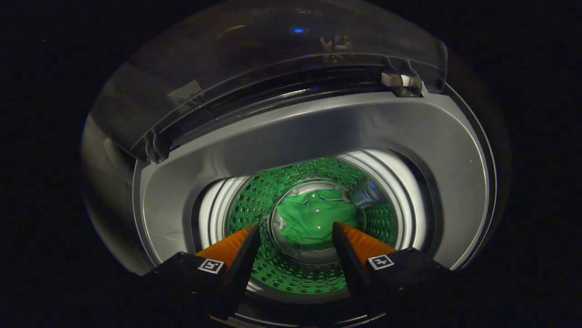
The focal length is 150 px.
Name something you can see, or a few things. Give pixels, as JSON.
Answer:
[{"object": "washing machine", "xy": [318, 132]}, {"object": "green shirt", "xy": [313, 218]}, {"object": "drum", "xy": [254, 205]}]

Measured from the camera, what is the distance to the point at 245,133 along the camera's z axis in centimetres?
9.4

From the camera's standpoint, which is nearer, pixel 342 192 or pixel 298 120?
pixel 298 120

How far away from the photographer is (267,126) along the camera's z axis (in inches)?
3.59

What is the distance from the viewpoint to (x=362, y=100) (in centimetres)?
8.0

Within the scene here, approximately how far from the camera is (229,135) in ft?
0.308

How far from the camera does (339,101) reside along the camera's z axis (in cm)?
8.3

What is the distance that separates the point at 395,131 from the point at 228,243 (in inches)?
7.00

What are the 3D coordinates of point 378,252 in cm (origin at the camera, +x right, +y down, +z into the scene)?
(6.1, 7.2, 7.5)

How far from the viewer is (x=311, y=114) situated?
0.282 feet

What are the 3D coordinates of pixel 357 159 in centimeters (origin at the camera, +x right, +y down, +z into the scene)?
(6.8, -0.9, 15.1)

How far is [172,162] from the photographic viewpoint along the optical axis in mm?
104

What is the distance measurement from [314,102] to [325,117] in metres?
0.013

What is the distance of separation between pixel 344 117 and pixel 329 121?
11mm

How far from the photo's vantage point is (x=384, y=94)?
0.078 meters

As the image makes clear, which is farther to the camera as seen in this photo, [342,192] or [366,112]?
[342,192]
